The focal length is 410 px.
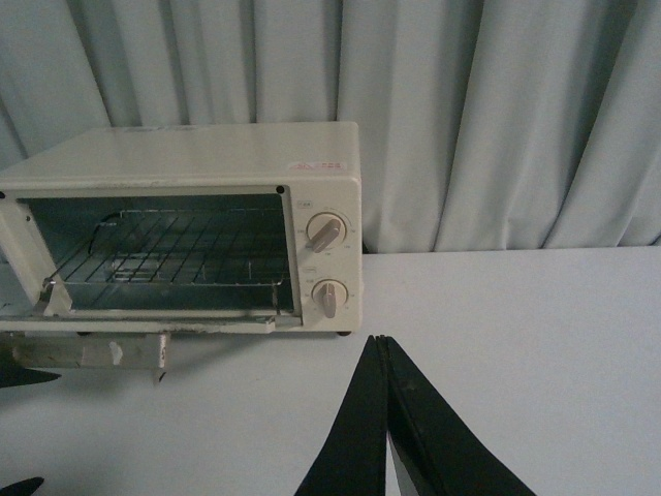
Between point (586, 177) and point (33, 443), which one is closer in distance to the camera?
point (33, 443)

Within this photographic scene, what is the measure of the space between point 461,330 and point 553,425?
5.54 inches

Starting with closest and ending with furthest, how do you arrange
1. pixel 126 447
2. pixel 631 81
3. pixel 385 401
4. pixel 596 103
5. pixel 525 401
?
pixel 385 401
pixel 126 447
pixel 525 401
pixel 631 81
pixel 596 103

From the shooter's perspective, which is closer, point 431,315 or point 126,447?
point 126,447

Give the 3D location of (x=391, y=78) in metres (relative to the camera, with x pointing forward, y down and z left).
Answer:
(0.485, -0.207, -0.072)

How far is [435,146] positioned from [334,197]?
0.246 metres

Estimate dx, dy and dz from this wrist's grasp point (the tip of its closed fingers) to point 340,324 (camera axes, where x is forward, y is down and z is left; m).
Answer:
(0.340, 0.054, -0.002)

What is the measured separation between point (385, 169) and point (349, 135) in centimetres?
9.9

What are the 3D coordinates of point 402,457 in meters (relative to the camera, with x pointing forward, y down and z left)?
(0.078, 0.039, -0.014)

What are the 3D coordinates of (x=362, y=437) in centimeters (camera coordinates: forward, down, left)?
(6.7, 3.0, -0.5)

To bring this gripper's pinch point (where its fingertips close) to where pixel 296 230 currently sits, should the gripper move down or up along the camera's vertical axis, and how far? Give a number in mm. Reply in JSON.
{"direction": "up", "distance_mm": 43}

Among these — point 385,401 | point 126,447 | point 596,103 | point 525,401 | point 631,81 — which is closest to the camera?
point 385,401

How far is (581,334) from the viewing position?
0.479 meters

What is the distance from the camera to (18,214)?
0.385 metres

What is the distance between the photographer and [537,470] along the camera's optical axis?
34.2 centimetres

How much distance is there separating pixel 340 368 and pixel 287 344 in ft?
0.230

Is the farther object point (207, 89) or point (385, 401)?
point (207, 89)

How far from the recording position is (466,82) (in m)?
0.510

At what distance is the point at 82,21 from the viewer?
0.483 m

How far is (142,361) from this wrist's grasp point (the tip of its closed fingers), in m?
0.255

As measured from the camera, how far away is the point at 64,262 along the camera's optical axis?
0.452 m

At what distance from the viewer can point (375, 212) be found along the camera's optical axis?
1.921 ft

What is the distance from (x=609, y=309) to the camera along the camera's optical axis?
514 millimetres

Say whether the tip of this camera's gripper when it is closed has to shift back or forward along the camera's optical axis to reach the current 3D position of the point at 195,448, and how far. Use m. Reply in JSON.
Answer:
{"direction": "forward", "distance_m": 0.265}

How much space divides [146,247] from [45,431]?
0.250 metres

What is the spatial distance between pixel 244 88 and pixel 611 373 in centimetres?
52.9

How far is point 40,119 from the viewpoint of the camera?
1.701 feet
